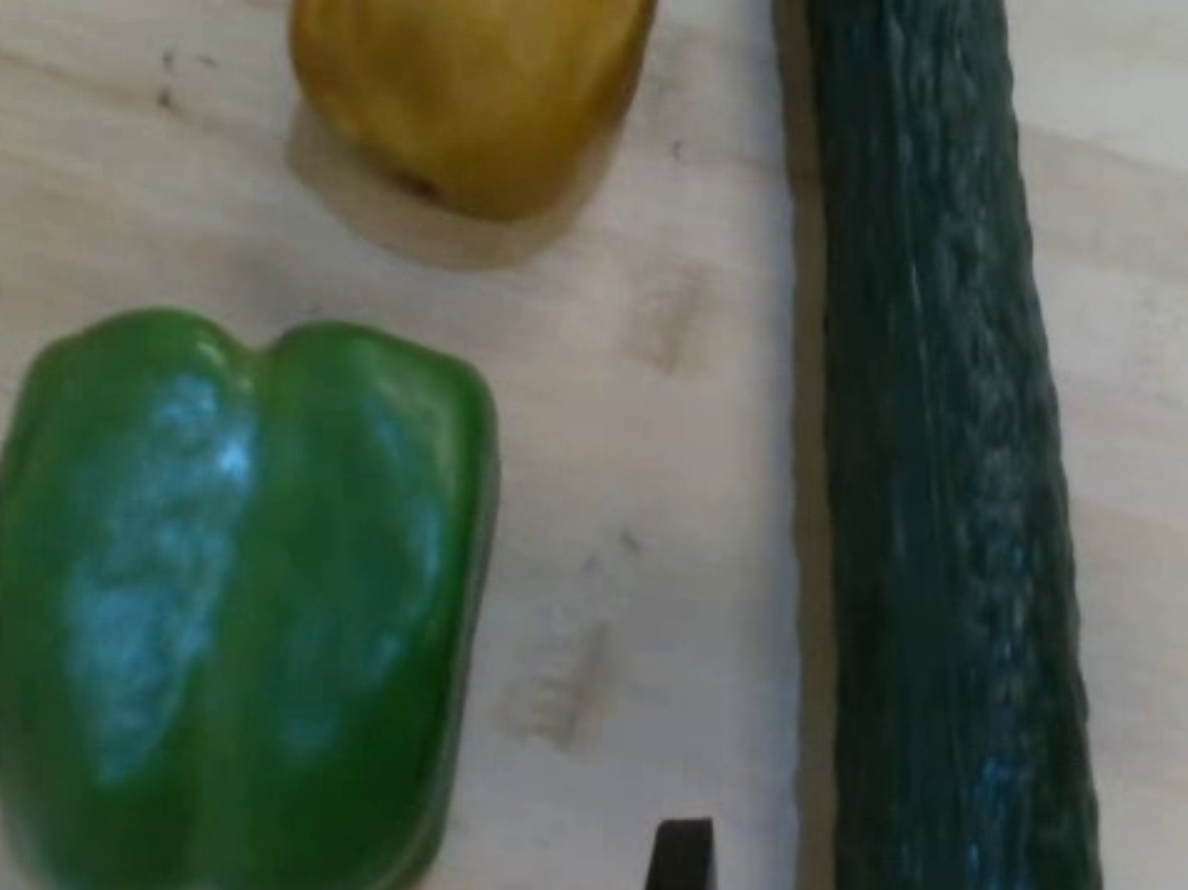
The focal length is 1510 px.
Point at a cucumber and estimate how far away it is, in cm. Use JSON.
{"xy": [966, 793], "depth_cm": 21.4}
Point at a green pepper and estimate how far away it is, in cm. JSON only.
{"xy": [238, 538], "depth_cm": 20.0}
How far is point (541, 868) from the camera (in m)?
0.247
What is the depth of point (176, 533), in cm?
19.8
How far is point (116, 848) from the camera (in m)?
0.196
